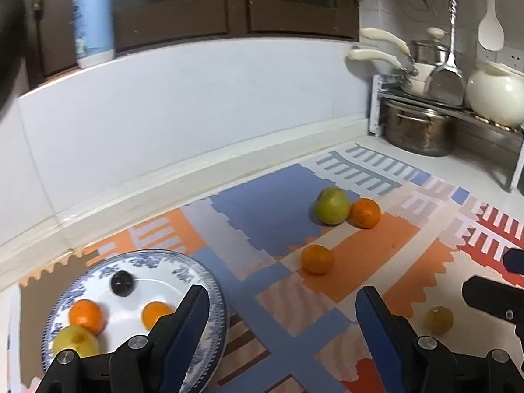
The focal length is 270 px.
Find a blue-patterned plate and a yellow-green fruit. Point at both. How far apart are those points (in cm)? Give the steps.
Blue-patterned plate: at (165, 275), depth ≈ 27.5 cm
Yellow-green fruit: at (332, 206), depth ≈ 32.9 cm
Difference in the image plane ≈ 20.8 cm
Depth difference = 32.9 − 27.5 = 5.4 cm
Straight-line distance = √(difference in the image plane² + depth difference²) = √(20.8² + 5.4²) = 21.5 cm
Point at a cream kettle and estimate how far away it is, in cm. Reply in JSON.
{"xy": [495, 92], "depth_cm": 35.7}
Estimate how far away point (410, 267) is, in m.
0.28
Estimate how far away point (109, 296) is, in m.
0.25
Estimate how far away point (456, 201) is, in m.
0.39
